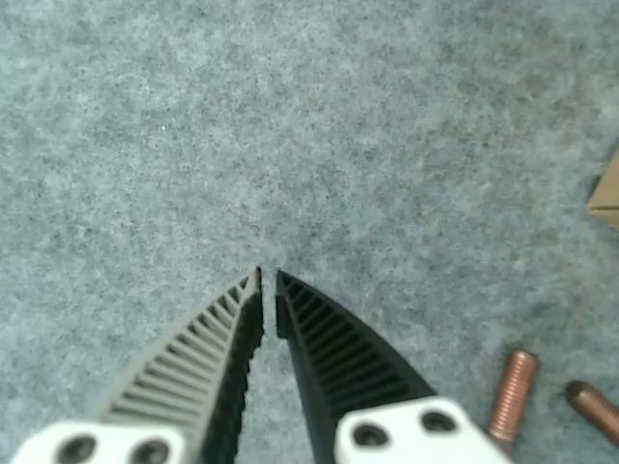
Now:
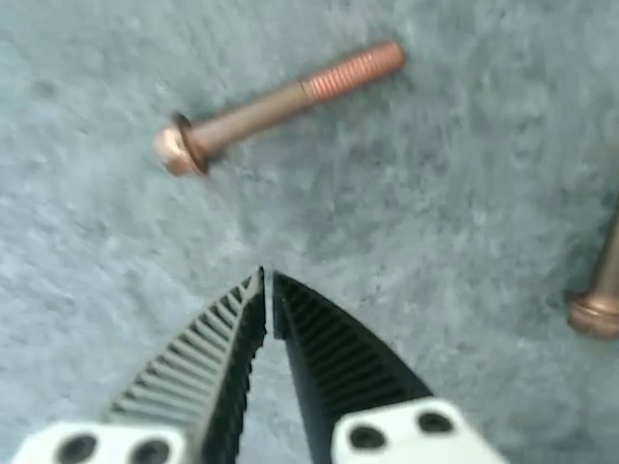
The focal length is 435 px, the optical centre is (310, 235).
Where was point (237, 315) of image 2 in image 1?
on the gripper
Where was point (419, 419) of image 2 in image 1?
on the gripper
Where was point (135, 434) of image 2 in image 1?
on the gripper
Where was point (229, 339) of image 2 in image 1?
on the gripper
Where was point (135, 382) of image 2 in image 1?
on the gripper
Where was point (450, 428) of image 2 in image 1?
on the gripper
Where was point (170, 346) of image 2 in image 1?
on the gripper
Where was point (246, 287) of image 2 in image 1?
on the gripper
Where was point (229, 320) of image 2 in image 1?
on the gripper
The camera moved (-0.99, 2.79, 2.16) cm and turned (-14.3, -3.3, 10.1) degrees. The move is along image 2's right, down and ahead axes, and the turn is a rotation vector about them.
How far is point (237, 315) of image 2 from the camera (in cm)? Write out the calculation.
Match in image 1: it moves with the camera, so can't triangulate
Depth by eye ≈ 10.3 cm
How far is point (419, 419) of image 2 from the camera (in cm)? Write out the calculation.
Match in image 1: it moves with the camera, so can't triangulate
Depth by eye ≈ 7.4 cm
